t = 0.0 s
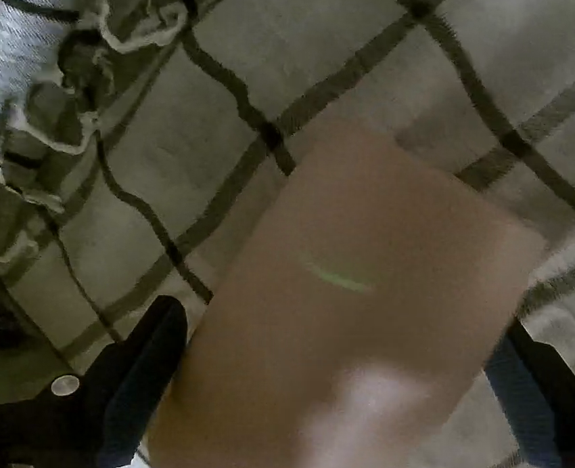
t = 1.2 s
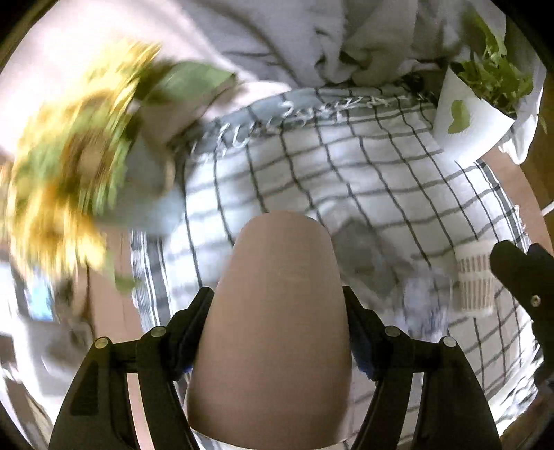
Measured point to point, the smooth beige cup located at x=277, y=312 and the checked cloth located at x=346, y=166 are 27.5cm apart.
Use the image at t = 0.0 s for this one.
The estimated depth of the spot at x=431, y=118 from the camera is 10.3cm.
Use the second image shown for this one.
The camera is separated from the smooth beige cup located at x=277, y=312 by 7.9cm.
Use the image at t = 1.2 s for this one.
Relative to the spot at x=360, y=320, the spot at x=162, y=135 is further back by 21.0cm.
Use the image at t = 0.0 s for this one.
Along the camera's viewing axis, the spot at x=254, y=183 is 12.7cm out.
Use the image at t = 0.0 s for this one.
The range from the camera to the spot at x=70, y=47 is 11.5cm.
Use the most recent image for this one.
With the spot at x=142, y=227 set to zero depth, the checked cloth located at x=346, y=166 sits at 4.9cm.
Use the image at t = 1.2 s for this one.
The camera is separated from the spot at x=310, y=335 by 7.3cm.
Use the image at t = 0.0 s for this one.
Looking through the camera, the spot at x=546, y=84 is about 8.9cm away.
